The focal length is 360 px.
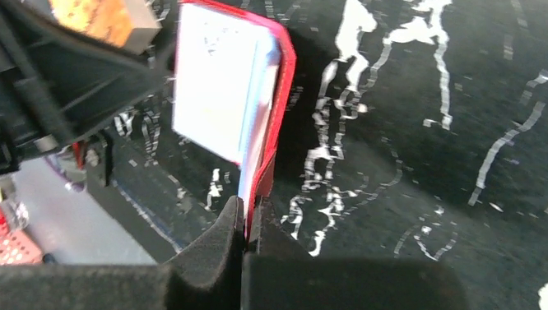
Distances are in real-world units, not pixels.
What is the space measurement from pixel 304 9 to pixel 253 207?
124 mm

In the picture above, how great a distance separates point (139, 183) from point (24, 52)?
7.97 inches

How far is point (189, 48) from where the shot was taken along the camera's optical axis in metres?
0.242

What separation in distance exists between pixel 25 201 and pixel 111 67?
1.952 ft

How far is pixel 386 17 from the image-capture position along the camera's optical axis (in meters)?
0.173

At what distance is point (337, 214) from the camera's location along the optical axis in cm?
22.4

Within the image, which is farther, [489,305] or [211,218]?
[211,218]

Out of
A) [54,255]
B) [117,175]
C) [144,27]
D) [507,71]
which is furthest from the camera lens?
[54,255]

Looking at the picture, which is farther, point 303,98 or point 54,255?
point 54,255

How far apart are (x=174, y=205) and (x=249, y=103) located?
0.529 feet

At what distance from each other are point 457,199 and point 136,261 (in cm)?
37.8

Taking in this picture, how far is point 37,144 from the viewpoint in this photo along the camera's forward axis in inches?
8.22

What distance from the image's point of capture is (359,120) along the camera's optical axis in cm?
19.7

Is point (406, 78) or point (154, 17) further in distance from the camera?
point (154, 17)

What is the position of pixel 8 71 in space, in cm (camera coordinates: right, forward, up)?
(-14.4, 19.1, 4.6)

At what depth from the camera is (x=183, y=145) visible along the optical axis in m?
0.303

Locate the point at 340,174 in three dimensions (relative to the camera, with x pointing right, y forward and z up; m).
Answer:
(0.040, 0.215, -0.012)

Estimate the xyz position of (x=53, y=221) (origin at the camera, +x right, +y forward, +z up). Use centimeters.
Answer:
(-37.9, 60.1, -11.4)

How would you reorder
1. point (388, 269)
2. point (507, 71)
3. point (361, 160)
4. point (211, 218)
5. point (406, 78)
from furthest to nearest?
point (211, 218)
point (361, 160)
point (406, 78)
point (507, 71)
point (388, 269)

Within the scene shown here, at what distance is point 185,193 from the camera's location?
1.067ft

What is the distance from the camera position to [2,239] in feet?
2.241

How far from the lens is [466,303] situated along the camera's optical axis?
0.106 ft
